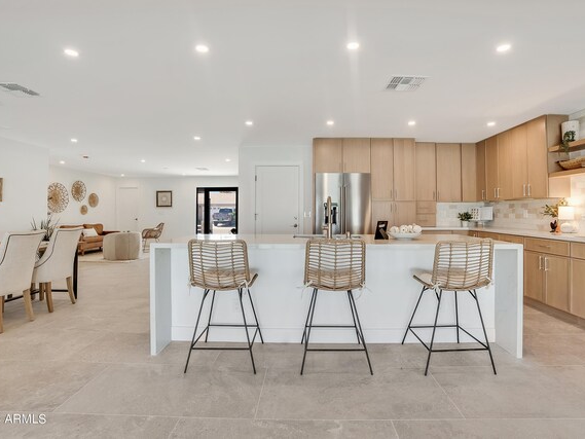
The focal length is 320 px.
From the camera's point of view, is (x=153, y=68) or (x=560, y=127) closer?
(x=153, y=68)

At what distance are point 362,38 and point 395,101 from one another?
139 cm

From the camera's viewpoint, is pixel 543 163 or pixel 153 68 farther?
pixel 543 163

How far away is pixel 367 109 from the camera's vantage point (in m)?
3.89

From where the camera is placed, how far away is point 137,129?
16.4 ft

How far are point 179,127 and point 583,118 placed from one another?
5.42 m

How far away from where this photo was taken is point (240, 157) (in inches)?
241

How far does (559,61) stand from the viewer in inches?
103

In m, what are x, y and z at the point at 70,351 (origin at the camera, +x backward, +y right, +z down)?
(-2.69, -1.84, 1.09)

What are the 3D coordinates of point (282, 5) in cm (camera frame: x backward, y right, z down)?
(-202, -6, -136)

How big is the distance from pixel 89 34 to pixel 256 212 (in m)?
3.90

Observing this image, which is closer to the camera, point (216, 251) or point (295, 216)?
point (216, 251)

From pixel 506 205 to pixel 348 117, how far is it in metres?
3.15

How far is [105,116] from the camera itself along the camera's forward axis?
172 inches

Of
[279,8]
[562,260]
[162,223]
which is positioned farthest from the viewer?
[162,223]

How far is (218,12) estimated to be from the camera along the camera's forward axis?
2.11m

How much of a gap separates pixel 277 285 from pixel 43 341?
2.15 m

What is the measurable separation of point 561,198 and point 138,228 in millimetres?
11537

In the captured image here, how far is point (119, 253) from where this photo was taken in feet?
25.5

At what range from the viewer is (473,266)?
2235 millimetres

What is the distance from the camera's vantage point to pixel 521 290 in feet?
8.18

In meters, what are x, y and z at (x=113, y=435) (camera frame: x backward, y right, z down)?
(-1.66, -0.92, 1.11)

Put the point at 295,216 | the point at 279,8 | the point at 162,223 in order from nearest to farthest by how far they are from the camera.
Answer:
the point at 279,8
the point at 295,216
the point at 162,223
